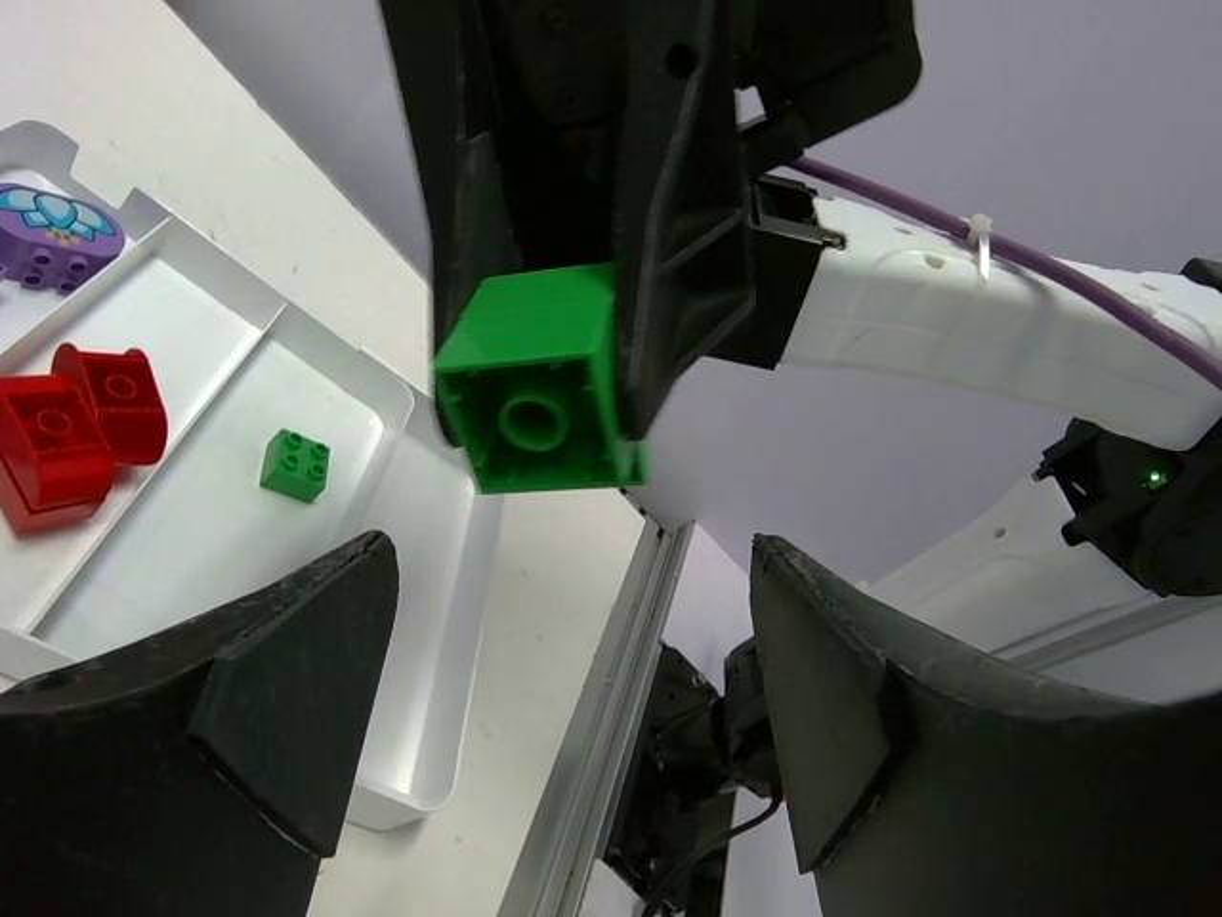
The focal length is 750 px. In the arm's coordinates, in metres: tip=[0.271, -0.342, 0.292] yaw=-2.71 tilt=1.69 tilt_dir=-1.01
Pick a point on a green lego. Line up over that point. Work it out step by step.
Green lego: at (524, 367)
Spot straight below the gripper: (72, 903)
Offset right in the image ≈ -0.027 m (measured parallel to the ground, though from here the point appears right of the landing spot)
Offset up in the image ≈ 0.021 m
Image right, in the arm's axes = (cos(yaw), sin(yaw)) = (cos(-2.71), sin(-2.71)) = (-0.908, -0.418)
Image up, in the arm's axes = (-sin(yaw), cos(yaw)) = (0.418, -0.908)
Move = offset right × image right + offset up × image up = -0.027 × (-0.908, -0.418) + 0.021 × (0.418, -0.908) = (0.033, -0.008) m
Target = tip + move = (0.271, -0.342) + (0.033, -0.008) = (0.304, -0.350) m
Distance to move = √(0.033² + (-0.008)²) = 0.034 m
Lined up already (within 0.02 m)? 0.034 ≥ 0.02, so no
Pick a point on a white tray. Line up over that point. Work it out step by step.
White tray: at (188, 535)
Spot straight below the gripper: (72, 903)
Offset right in the image ≈ -0.030 m (measured parallel to the ground, though from here the point appears right of the landing spot)
Offset up in the image ≈ 0.164 m
Image right, in the arm's axes = (cos(yaw), sin(yaw)) = (cos(-2.71), sin(-2.71)) = (-0.908, -0.418)
Image up, in the arm's axes = (-sin(yaw), cos(yaw)) = (0.418, -0.908)
Move = offset right × image right + offset up × image up = -0.030 × (-0.908, -0.418) + 0.164 × (0.418, -0.908) = (0.096, -0.136) m
Target = tip + move = (0.271, -0.342) + (0.096, -0.136) = (0.367, -0.478) m
Distance to move = √(0.096² + (-0.136)²) = 0.166 m
Lined up already (within 0.02 m)? 0.166 ≥ 0.02, so no
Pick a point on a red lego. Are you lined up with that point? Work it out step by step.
Red lego: at (117, 383)
Spot straight below the gripper: (72, 903)
Offset right in the image ≈ -0.098 m (measured parallel to the ground, though from here the point appears right of the landing spot)
Offset up in the image ≈ 0.194 m
Image right, in the arm's axes = (cos(yaw), sin(yaw)) = (cos(-2.71), sin(-2.71)) = (-0.908, -0.418)
Image up, in the arm's axes = (-sin(yaw), cos(yaw)) = (0.418, -0.908)
Move = offset right × image right + offset up × image up = -0.098 × (-0.908, -0.418) + 0.194 × (0.418, -0.908) = (0.170, -0.135) m
Target = tip + move = (0.271, -0.342) + (0.170, -0.135) = (0.441, -0.477) m
Distance to move = √(0.170² + (-0.135)²) = 0.217 m
Lined up (within 0.02 m)? 0.217 ≥ 0.02, so no
